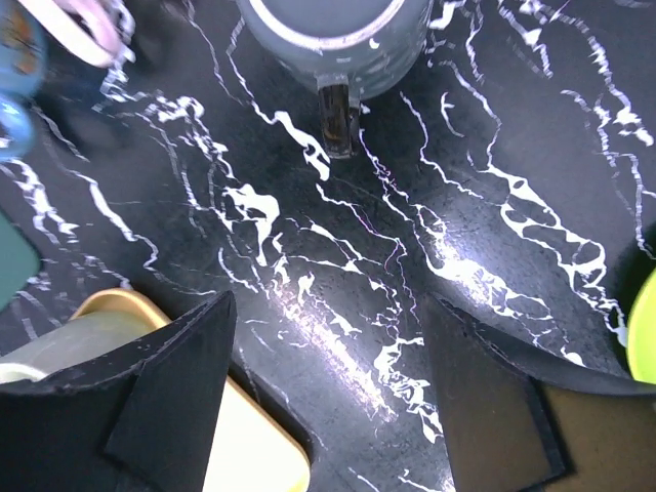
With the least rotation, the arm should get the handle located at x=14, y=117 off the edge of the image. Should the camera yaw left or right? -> right
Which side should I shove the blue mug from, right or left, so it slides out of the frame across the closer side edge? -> right
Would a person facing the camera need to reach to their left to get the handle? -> no
